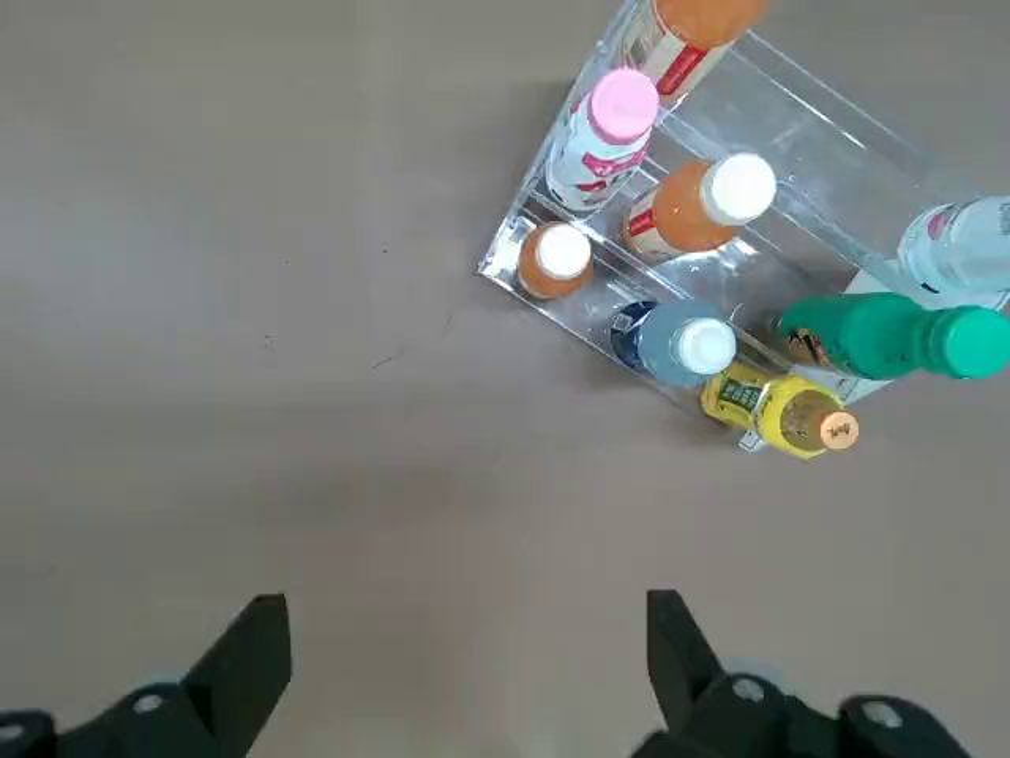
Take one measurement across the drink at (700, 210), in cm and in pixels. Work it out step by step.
Physical size ≈ 5.7 cm
Edges: (688, 163), (710, 249)
Size in the image = √((710 − 688)² + (249 − 163)²) = 89 px
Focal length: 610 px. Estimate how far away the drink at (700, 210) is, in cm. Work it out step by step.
Distance from the camera = focal length × physical size ÷ size in the image = 610 × 5.7 ÷ 89 = 39.1 cm
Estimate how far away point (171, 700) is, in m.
0.098
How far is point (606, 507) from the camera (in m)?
0.673
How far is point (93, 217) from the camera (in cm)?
63.4
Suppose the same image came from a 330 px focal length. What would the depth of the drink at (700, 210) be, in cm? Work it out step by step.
Distance from the camera = focal length × physical size ÷ size in the image = 330 × 5.7 ÷ 89 = 21.1 cm
